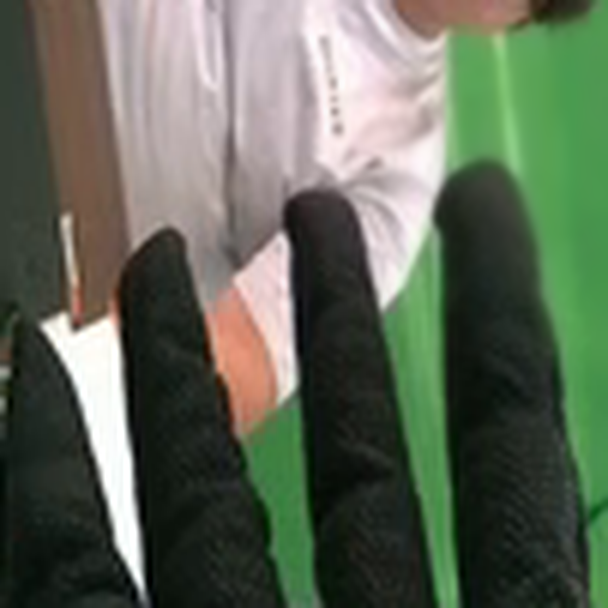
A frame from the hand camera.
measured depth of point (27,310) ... 0.34 m
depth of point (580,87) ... 1.42 m
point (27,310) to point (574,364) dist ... 1.29 m
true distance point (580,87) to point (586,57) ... 0.04 m
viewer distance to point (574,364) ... 1.42 m
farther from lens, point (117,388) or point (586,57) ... Point (586,57)
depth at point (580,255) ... 1.42 m
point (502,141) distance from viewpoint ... 1.42 m
